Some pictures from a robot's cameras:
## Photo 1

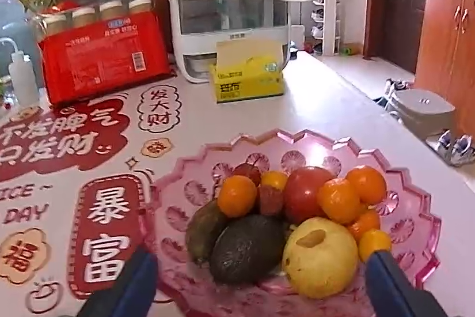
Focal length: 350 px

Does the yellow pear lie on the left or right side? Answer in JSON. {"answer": "right"}
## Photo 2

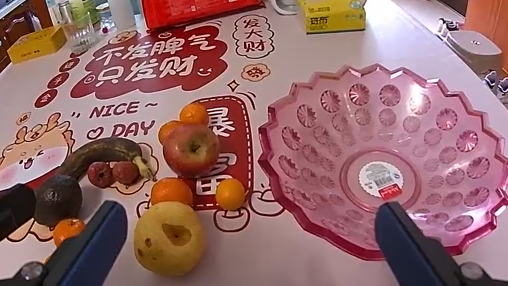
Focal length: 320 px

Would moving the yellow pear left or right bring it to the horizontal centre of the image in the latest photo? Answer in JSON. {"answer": "right"}
